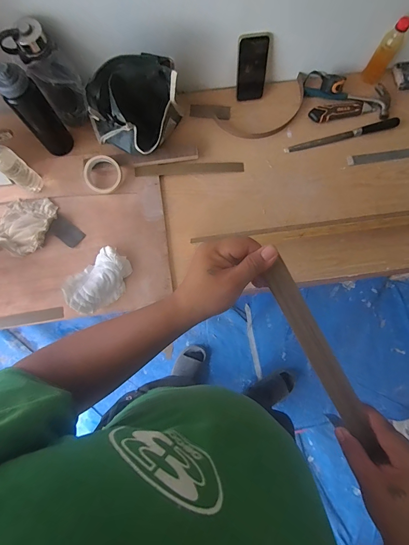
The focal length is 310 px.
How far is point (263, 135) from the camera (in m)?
0.880
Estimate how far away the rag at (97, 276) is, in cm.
78.0
